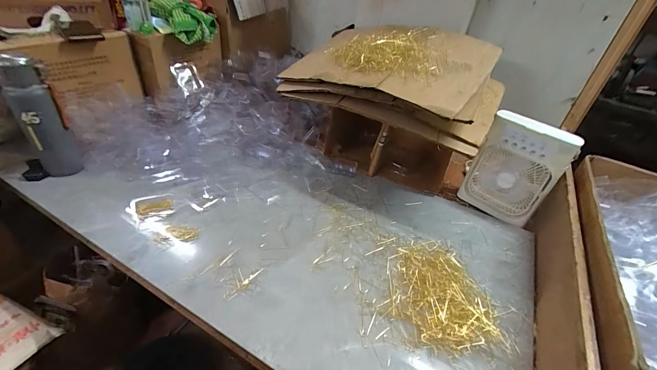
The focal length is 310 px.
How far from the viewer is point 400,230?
75.8cm

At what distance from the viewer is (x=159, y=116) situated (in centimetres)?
95.9

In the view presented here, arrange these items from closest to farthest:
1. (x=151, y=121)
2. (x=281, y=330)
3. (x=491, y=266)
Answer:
(x=281, y=330) < (x=491, y=266) < (x=151, y=121)

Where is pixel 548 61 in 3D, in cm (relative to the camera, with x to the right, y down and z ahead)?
(67.3, -37.9, 96.0)

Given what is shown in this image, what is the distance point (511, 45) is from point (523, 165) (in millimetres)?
455

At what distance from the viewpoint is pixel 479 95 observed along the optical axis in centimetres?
71.8

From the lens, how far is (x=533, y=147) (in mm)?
740

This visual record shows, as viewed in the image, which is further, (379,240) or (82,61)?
(82,61)

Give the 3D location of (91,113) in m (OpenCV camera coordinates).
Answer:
(-0.630, -0.189, 0.833)

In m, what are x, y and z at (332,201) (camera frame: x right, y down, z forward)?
(0.011, 0.044, 0.824)

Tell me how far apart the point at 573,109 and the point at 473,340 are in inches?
33.59

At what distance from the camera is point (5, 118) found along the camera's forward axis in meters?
0.913

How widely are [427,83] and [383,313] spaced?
0.501 metres

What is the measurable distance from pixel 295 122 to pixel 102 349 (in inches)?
40.52

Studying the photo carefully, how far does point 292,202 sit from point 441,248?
1.227 feet

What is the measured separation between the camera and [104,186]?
775 millimetres

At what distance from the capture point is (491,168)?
0.837 metres

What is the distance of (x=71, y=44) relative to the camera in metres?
0.793

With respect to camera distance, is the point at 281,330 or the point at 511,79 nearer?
the point at 281,330

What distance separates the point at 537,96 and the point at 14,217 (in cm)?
160.9

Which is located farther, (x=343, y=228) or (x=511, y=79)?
(x=511, y=79)

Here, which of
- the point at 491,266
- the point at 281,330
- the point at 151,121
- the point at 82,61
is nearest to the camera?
the point at 281,330

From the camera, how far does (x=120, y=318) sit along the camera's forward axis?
1.055m
